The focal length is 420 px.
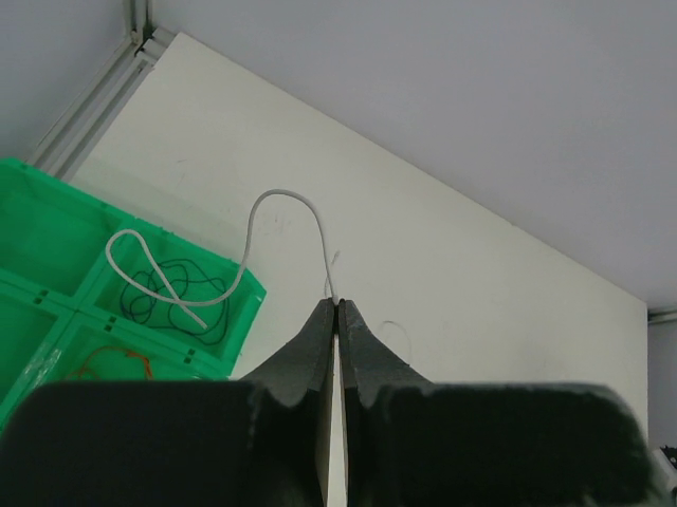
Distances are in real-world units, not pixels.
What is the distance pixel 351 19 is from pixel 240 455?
0.62 m

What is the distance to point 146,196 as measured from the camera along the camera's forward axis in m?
0.56

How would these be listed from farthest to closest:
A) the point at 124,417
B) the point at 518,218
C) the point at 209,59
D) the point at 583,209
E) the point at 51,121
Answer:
the point at 518,218 > the point at 583,209 > the point at 209,59 > the point at 51,121 > the point at 124,417

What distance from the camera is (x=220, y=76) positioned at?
0.66 m

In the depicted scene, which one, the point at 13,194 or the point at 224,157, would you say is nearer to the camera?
the point at 13,194

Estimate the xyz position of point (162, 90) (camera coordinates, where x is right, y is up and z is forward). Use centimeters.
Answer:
(-26.8, 25.4, 61.6)

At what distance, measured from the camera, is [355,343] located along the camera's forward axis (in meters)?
0.10

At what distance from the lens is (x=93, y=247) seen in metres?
0.52

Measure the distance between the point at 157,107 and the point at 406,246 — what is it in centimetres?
44.4

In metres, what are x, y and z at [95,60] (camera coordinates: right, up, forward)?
(-0.361, 0.294, 0.604)

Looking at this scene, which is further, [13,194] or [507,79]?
[507,79]

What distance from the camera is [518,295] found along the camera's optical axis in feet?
2.55

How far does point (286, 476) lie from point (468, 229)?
0.77 metres

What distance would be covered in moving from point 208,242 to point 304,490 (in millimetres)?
547

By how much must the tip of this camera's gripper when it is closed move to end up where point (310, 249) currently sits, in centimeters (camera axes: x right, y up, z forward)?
(-4.5, 3.3, 48.5)

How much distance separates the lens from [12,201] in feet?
1.63

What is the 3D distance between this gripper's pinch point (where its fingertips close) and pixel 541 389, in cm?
11.8

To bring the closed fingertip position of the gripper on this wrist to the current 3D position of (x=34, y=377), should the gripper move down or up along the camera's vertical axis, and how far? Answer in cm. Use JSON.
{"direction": "down", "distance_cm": 9.5}

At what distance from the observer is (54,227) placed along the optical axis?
0.51 meters

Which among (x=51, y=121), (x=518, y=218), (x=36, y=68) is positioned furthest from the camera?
(x=518, y=218)

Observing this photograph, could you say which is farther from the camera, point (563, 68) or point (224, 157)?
point (224, 157)

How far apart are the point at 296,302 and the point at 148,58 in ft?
1.45

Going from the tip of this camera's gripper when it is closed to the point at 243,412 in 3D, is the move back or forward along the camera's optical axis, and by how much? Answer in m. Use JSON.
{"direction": "back", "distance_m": 0.117}

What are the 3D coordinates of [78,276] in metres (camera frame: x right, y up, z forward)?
(-0.319, -0.020, 0.500)

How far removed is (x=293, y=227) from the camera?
634 mm

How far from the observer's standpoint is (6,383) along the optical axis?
443 millimetres

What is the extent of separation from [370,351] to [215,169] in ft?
1.88
